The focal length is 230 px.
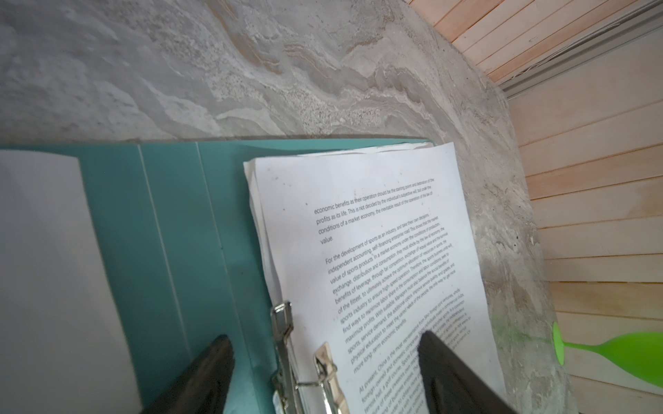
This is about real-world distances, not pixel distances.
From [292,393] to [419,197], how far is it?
0.168 meters

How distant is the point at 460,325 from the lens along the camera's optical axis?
0.713ft

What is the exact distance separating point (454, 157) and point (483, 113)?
204 millimetres

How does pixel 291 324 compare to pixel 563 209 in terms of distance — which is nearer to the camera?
pixel 291 324

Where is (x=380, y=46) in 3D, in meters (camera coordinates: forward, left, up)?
(0.221, -0.053, 0.147)

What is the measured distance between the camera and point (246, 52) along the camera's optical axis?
0.423 ft

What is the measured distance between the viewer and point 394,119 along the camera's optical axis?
0.214 metres

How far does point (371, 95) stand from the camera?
198 mm

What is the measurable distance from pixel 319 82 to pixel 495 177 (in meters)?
0.359

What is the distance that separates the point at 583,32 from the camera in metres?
0.450

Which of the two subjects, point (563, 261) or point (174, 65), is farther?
point (563, 261)

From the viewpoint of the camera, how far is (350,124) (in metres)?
0.174

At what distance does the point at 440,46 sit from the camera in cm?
32.2

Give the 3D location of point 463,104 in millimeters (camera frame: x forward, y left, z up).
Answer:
(339, -202, 147)

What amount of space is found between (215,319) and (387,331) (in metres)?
0.111

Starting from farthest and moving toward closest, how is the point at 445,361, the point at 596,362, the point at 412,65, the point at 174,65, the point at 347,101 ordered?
the point at 596,362, the point at 412,65, the point at 347,101, the point at 174,65, the point at 445,361

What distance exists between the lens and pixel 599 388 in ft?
1.634
